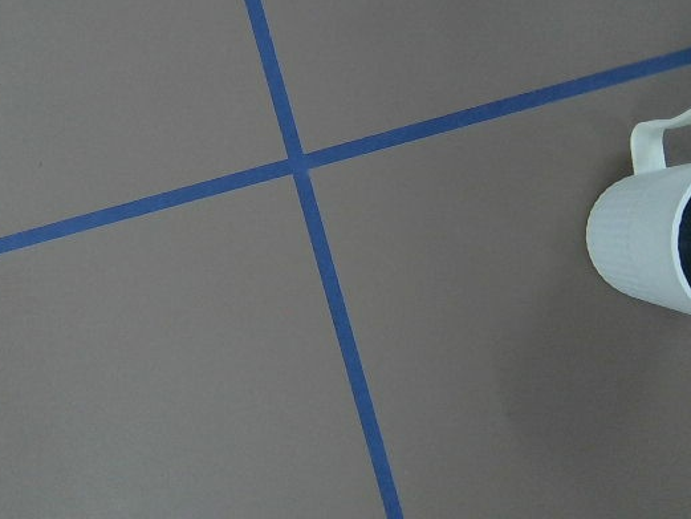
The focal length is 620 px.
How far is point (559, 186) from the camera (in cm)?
37.9
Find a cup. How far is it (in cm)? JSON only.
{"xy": [643, 226], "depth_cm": 32.4}
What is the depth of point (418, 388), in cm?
38.2
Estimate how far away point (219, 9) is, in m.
0.390
